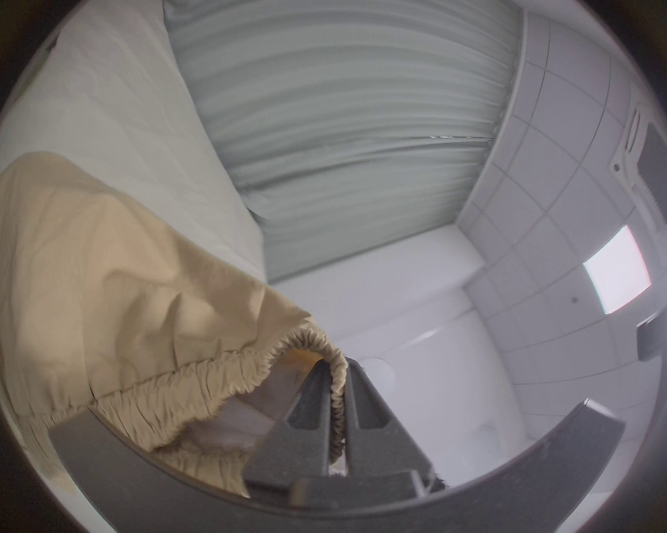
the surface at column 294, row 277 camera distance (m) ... 2.1
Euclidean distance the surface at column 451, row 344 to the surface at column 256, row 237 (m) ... 2.8
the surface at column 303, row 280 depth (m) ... 2.1
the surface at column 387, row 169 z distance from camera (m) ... 1.4
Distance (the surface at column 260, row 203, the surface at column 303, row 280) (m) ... 1.1
